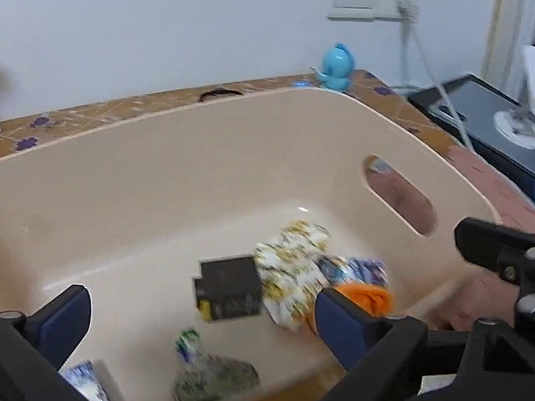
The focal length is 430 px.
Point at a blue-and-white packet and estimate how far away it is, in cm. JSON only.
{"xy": [357, 272], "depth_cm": 28.6}
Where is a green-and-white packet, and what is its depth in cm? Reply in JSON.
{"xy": [210, 376], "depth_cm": 25.0}
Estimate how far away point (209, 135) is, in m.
0.31
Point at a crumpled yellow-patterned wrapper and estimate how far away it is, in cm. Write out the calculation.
Location: (288, 269)
Edges: (259, 273), (323, 275)
Size in pixels = sqrt((323 - 259)^2 + (275 - 273)^2) = 64 px
Physical size ≈ 4.5 cm
Depth = focal length * physical size / size in pixels = 430 * 4.5 / 64 = 30.2 cm
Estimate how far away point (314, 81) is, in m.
0.60
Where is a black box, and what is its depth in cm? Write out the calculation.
Location: (227, 289)
Edges: (194, 293), (261, 284)
Size in pixels = sqrt((261 - 194)^2 + (293 - 284)^2) = 68 px
Physical size ≈ 4.5 cm
Depth = focal length * physical size / size in pixels = 430 * 4.5 / 68 = 28.5 cm
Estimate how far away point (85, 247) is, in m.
0.32
